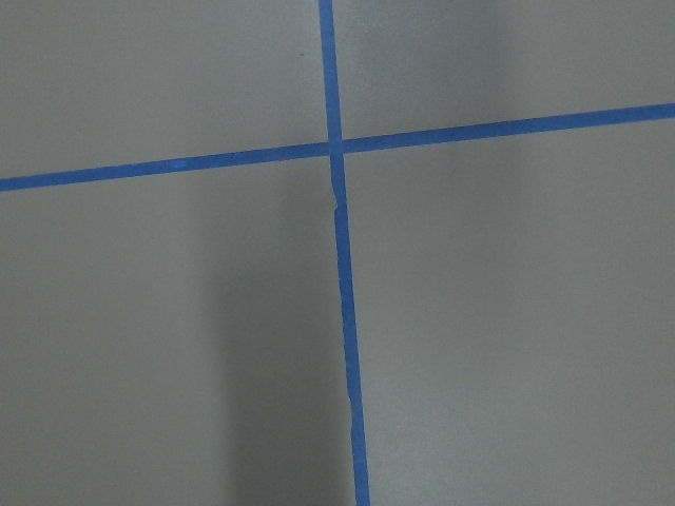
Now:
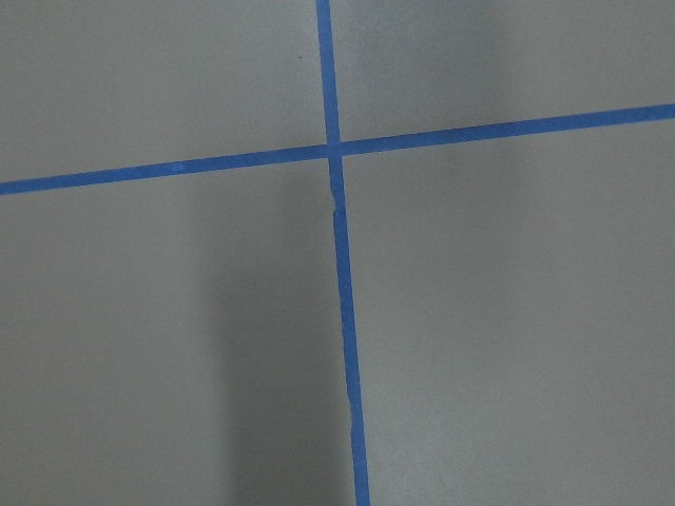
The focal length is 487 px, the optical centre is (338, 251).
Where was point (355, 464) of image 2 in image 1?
[356, 463]
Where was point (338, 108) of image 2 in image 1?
[339, 105]
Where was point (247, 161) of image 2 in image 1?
[248, 159]
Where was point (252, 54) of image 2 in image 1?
[254, 51]
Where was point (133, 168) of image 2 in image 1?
[134, 165]
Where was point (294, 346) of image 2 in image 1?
[295, 344]
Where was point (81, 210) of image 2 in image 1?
[82, 207]
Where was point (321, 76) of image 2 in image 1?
[323, 73]
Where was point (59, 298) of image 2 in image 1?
[59, 295]
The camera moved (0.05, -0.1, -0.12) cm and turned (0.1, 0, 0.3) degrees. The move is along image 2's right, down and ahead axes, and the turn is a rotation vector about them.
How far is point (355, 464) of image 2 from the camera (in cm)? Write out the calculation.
In image 1: (356, 463)
Lens distortion: small
With the camera's turn undone = (356, 463) rotated by (-0.1, 0, -0.3) degrees = (357, 464)
Parallax in x = 357 - 355 = 2 px, too small to triangulate
Estimated depth ≈ 35.6 cm
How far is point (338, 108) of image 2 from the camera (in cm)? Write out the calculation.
In image 1: (339, 105)
Lens distortion: small
With the camera's turn undone = (339, 105) rotated by (-0.1, 0, -0.3) degrees = (338, 106)
Parallax in y = 106 - 108 = -2 px, too small to triangulate
Estimated depth ≈ 36.0 cm
